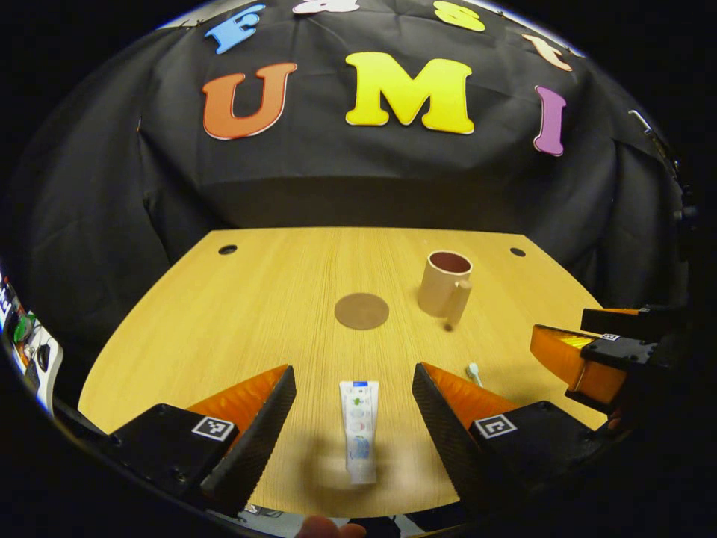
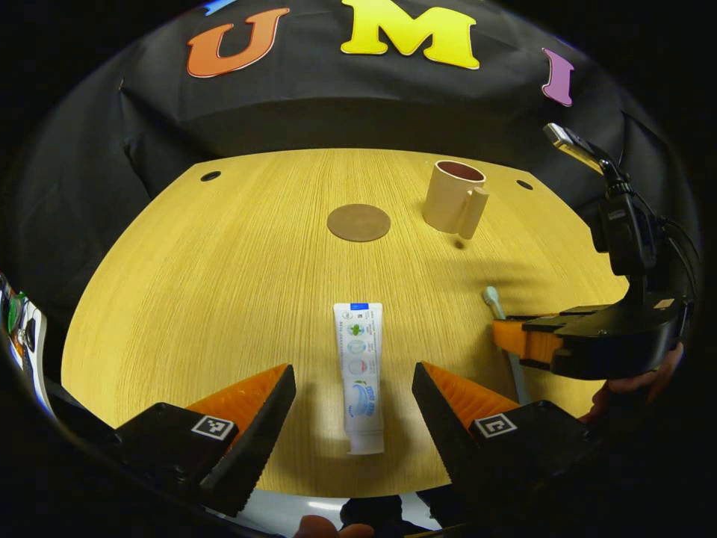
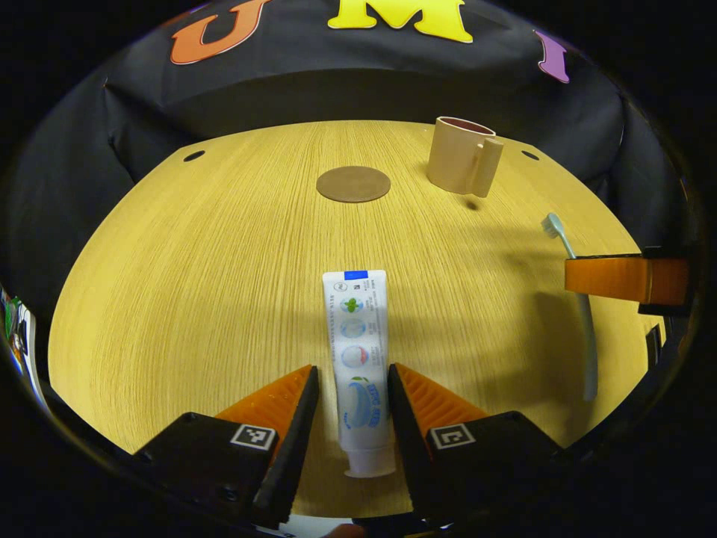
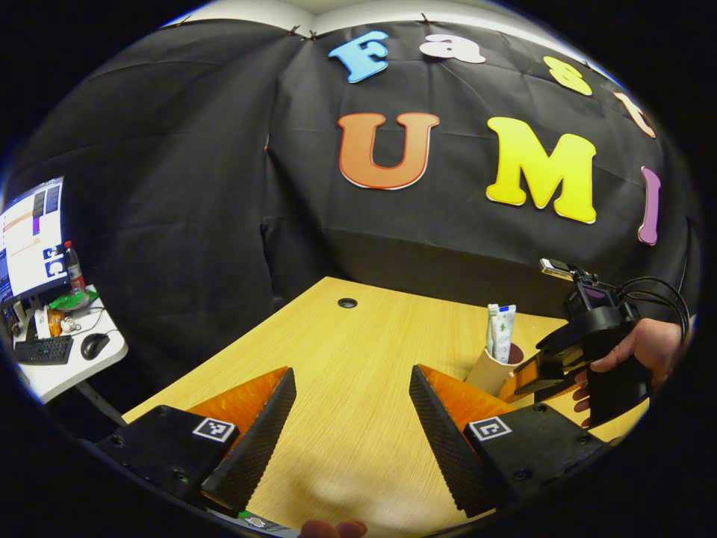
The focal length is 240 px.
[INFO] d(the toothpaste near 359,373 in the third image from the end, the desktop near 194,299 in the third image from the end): 21.1 cm
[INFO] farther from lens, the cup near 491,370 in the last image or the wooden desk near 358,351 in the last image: The wooden desk
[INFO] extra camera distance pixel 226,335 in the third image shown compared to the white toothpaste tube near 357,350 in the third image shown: 2.5 cm
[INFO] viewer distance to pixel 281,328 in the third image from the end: 22.0 cm
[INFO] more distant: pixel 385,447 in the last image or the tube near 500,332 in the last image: The tube near 500,332 in the last image
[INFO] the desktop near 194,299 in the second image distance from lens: 23.2 cm
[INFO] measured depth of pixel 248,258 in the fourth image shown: 75.5 cm
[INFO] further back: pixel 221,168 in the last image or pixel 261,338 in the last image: Pixel 221,168 in the last image
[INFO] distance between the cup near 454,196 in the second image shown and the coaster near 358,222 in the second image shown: 13.9 cm
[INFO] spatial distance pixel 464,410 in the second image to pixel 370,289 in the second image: 18.3 cm
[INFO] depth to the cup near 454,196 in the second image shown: 28.3 cm
